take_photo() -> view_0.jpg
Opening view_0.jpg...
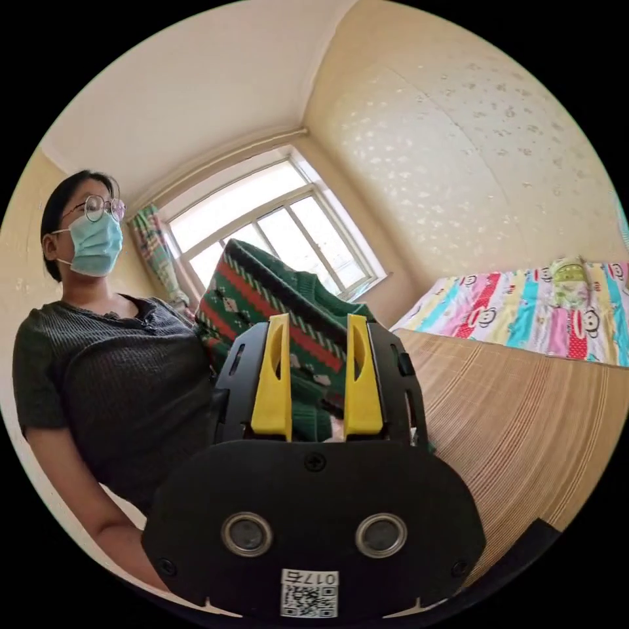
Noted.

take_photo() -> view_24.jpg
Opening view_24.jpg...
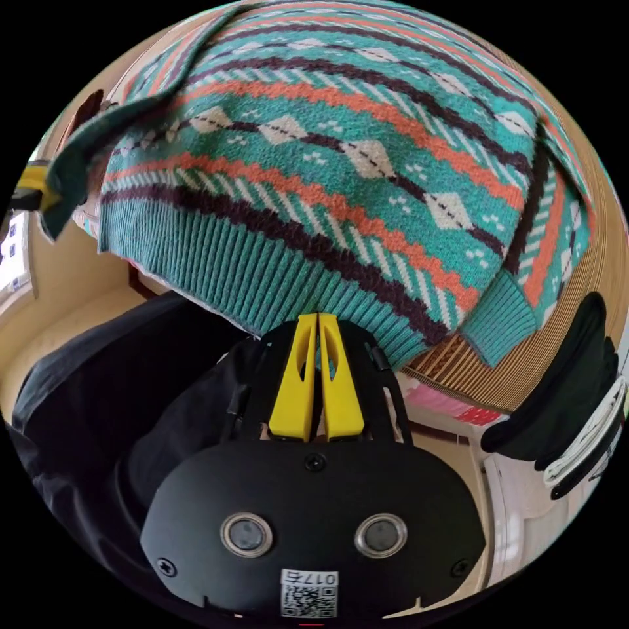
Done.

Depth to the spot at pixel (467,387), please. 16 cm
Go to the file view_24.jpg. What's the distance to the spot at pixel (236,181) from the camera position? 12 cm
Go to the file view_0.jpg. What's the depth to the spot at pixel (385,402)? 7 cm
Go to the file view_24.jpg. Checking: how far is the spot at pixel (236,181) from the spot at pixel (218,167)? 3 cm
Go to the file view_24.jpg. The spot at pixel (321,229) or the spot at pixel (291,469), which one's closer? The spot at pixel (291,469)
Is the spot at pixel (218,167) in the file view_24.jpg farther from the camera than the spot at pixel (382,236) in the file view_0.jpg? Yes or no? No
